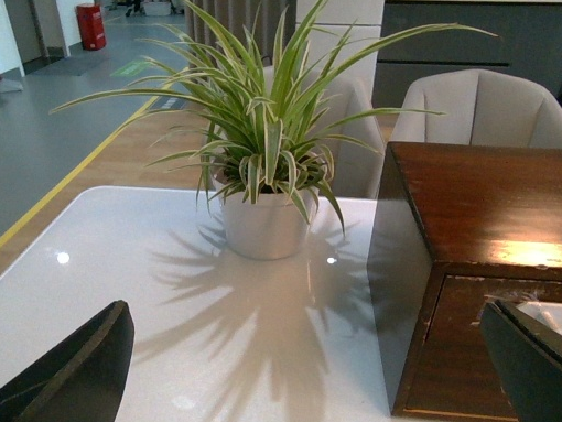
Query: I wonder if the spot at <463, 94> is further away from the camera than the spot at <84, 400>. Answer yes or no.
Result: yes
